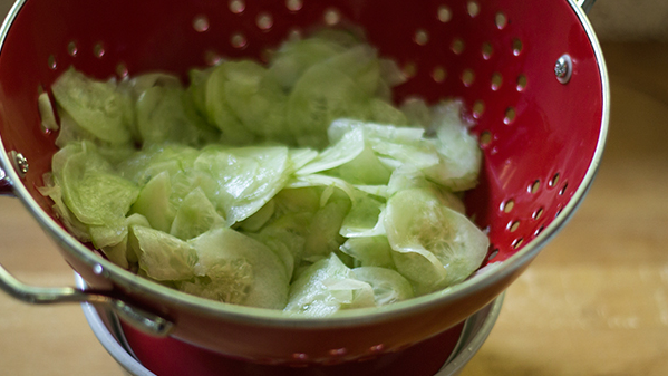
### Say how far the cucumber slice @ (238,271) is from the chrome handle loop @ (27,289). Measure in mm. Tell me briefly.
Just about 109 mm.

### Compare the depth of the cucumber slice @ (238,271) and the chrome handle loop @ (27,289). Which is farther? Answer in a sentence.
The cucumber slice is the farther one.

